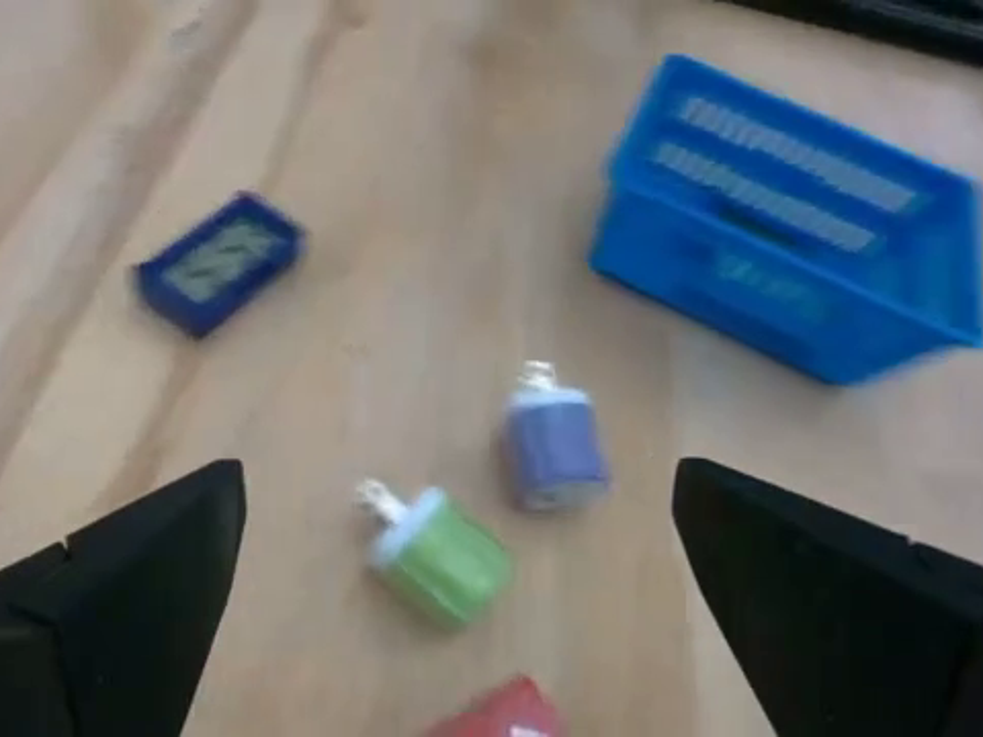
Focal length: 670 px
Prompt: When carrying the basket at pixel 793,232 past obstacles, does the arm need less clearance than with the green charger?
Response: No.

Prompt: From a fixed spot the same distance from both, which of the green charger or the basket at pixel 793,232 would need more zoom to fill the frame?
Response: The green charger.

